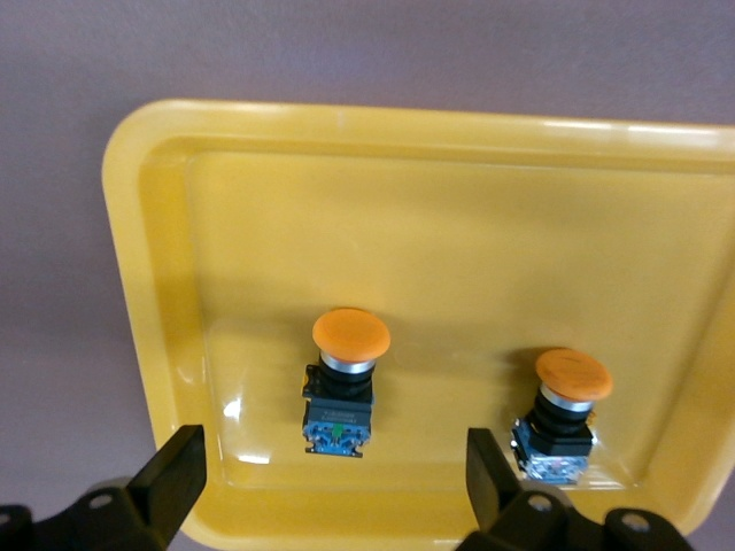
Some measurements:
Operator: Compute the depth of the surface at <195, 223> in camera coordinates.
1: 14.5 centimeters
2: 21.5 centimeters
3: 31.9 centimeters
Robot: 2
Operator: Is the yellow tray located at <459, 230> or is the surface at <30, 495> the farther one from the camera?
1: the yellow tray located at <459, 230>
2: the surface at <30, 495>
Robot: 2
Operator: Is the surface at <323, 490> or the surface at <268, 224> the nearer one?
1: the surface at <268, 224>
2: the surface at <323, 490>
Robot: 1
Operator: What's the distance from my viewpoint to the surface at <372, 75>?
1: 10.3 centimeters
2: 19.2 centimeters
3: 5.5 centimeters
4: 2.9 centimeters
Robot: 2
